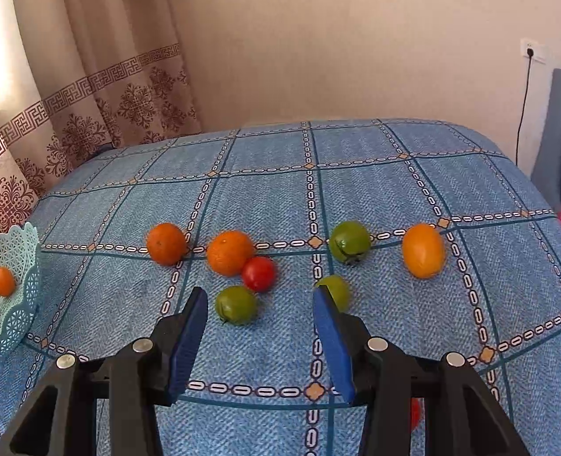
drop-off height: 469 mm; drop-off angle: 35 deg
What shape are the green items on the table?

Roughly round

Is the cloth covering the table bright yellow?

No, it's blue.

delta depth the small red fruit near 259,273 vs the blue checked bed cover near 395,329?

Approx. 1.2 inches

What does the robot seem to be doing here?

Picking up fruit-like items from a table

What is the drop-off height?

The drop-off height is 469 mm.

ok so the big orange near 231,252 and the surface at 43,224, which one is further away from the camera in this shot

The surface at 43,224

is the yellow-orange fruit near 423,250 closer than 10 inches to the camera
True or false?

True

